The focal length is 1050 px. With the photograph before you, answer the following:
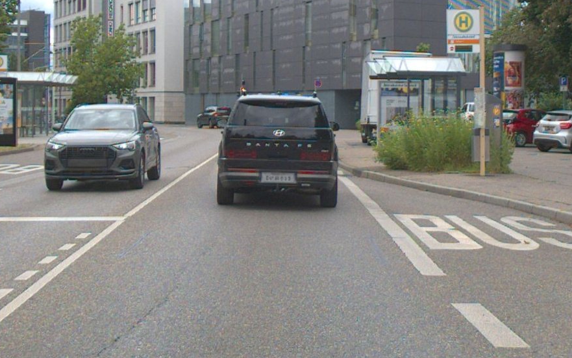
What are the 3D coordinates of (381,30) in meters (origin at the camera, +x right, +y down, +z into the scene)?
(6.38, -9.43, 69.55)

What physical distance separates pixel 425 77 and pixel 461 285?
23.2 metres

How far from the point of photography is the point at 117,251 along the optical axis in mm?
11123

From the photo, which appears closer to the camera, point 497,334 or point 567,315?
point 497,334

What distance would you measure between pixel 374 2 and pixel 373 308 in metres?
64.1

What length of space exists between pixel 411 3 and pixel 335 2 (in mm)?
8209

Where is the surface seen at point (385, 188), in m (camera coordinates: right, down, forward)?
(2.01, 0.18, 21.06)

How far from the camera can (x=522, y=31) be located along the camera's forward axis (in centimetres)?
4890

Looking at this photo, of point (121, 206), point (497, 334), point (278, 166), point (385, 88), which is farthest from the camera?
point (385, 88)

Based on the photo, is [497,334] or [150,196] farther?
[150,196]

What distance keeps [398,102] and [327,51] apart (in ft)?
148

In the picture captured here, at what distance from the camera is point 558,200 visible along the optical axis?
16.5m

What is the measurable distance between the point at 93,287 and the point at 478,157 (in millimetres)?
14971

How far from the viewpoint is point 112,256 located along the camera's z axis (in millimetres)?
10664

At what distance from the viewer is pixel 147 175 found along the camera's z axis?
2057 centimetres

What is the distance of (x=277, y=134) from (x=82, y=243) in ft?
13.4

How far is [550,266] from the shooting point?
1019 centimetres

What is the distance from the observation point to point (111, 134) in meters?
20.3

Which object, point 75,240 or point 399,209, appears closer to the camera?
point 75,240

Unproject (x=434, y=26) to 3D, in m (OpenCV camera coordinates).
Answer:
(9.92, -9.69, 69.65)

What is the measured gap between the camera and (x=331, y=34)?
76049mm

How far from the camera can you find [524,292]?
28.7 feet

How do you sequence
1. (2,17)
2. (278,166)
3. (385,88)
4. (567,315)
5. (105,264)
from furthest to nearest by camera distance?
(2,17), (385,88), (278,166), (105,264), (567,315)
